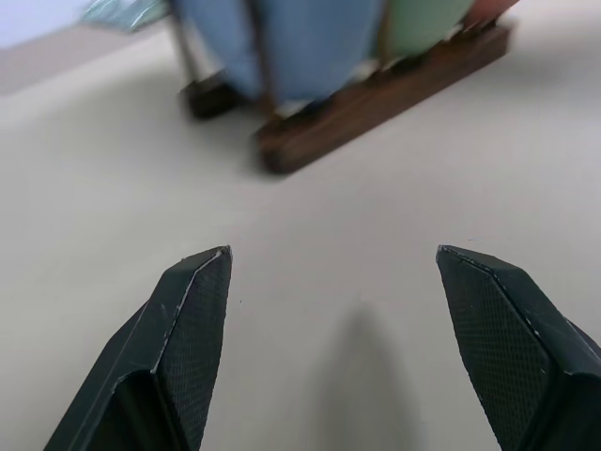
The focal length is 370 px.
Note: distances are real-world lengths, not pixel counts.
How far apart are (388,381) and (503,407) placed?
4.1cm

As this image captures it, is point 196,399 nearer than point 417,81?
Yes

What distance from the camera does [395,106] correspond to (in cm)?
21.5

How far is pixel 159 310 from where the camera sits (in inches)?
2.66

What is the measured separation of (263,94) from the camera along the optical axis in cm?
18.4

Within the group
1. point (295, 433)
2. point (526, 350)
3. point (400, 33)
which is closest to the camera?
point (526, 350)

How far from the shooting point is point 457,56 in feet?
0.76

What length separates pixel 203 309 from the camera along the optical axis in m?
0.08

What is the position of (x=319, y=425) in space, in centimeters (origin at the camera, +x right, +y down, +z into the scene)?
(0.5, 5.4, 10.1)

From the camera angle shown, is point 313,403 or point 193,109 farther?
point 193,109

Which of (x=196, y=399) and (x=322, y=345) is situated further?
(x=322, y=345)

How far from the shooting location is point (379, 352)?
0.375 feet

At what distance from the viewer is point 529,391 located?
63 millimetres

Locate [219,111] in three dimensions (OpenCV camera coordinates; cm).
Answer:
(-5.5, -7.9, 25.2)

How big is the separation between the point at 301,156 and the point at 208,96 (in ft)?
0.32

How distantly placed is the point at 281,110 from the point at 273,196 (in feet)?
0.15

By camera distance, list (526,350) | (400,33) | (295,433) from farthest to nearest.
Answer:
(400,33)
(295,433)
(526,350)

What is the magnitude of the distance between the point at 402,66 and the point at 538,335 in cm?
20.0

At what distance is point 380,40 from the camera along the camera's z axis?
0.20 metres

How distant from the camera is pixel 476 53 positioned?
0.776 ft

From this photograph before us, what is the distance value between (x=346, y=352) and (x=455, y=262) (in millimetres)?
46

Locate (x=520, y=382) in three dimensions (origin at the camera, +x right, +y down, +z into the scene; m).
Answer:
(0.039, 0.028, 0.065)

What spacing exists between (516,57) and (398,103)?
0.349ft
